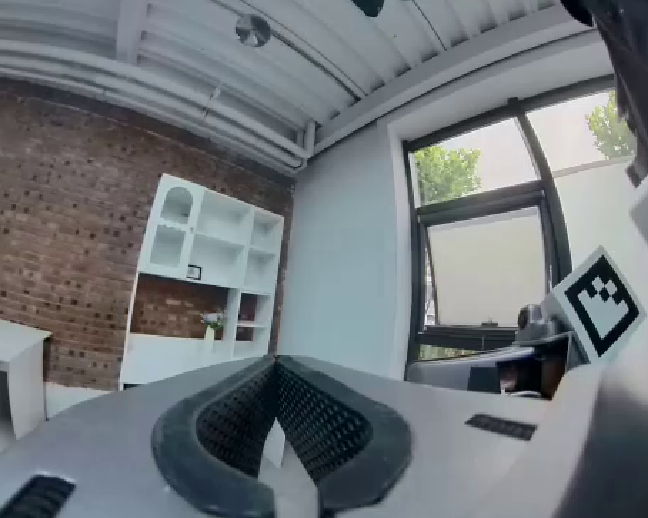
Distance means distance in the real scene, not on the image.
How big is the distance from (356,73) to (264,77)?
739mm

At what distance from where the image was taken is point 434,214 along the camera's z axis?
4.956 ft

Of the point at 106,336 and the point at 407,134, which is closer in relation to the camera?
the point at 106,336

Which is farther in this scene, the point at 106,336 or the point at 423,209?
the point at 423,209

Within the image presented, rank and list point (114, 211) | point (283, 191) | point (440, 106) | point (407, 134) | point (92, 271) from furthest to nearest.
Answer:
point (283, 191), point (407, 134), point (440, 106), point (114, 211), point (92, 271)

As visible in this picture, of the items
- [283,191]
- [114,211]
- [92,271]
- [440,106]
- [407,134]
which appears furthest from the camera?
[283,191]

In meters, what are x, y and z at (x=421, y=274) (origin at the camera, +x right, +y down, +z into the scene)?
(0.677, 0.110, 1.486)

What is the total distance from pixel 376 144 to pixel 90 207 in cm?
221.3

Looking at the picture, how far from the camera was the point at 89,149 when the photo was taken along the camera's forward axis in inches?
33.29

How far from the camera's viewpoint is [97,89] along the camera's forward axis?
2.407 feet

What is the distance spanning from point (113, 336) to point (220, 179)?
4.991 ft

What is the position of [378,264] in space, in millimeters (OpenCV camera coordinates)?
(376, 40, 1494)

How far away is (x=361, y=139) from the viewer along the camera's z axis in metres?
1.77

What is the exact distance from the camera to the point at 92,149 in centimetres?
86.4

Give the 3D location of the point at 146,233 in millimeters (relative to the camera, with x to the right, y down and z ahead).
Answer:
(-1017, -144, 969)

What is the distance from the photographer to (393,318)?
131.1cm

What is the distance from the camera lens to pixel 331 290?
5.629 feet

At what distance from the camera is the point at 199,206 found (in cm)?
122.1

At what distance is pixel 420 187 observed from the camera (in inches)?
66.78

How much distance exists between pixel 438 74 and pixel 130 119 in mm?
2346

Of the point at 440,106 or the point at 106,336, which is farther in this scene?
the point at 440,106

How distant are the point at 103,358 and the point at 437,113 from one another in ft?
9.83

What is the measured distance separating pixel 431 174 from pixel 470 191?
341 millimetres
